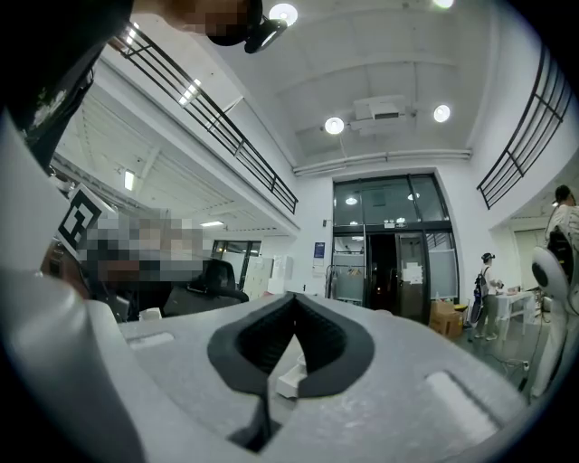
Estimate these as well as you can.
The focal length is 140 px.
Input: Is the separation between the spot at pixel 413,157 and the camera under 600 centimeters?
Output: Yes.
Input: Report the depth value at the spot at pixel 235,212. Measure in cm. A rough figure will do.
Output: 380
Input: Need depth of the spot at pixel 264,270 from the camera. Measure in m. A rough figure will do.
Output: 3.90
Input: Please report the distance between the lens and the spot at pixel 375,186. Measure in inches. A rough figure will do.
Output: 165
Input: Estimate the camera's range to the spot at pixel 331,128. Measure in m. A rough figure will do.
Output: 3.36
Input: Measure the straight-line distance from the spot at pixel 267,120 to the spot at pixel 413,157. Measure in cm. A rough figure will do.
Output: 479
